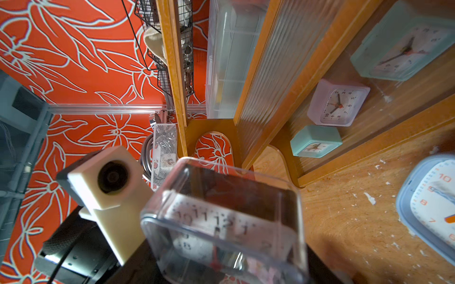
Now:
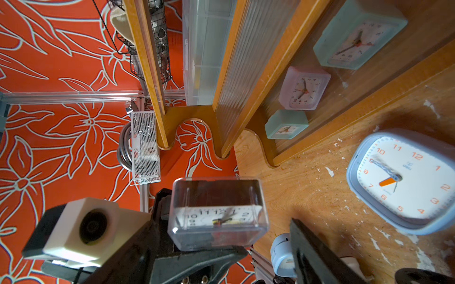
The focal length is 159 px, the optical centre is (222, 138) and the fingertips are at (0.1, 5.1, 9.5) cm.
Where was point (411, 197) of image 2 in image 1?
out of view
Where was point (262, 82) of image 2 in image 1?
[294, 93]
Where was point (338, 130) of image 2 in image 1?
[381, 150]
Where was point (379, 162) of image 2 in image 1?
[443, 192]
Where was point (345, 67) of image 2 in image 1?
[390, 78]
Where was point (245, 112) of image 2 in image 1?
[272, 126]
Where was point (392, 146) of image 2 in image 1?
out of view
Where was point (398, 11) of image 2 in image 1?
out of view
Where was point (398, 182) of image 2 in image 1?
out of view
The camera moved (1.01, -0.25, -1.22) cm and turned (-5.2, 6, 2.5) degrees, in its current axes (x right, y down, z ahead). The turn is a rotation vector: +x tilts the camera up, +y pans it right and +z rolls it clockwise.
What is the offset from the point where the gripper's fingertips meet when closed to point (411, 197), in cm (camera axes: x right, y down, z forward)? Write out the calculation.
Same point in image 1: out of view, so can't triangulate
Depth ≈ 17.1 cm
Right of the camera ≈ 20.3 cm
Down from the camera ≈ 6.0 cm
Offset = (right, down, depth) − fingertips = (20.3, 6.0, 17.1) − (0.1, 5.1, 9.5) = (20.2, 0.9, 7.6) cm
Between the fingers? no
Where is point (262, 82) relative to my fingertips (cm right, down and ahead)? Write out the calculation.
Same point in image 1: (294, 93)
Lens distortion: small
Corrected for the turn = (294, 93) rotated by (5.2, -6, -2.5) degrees = (274, 76)
Parallax in x = 274 − 262 = 12 px
Pixels from centre = 274 − 222 = 52 px
Depth = (focal length × move right − pixels from centre × move ahead) / parallax = (159 × 1.01 − 52 × (-1.22)) / 12 = (160.59 − (-63.44)) / 12 = 224.03 / 12 = 18.7 cm
Right of the camera ≈ 4.7 cm
Down from the camera ≈ -6.2 cm
Offset = (right, down, depth) − fingertips = (4.7, -6.2, 18.7) − (0.1, 5.1, 9.5) = (4.6, -11.3, 9.2) cm
Between the fingers? no
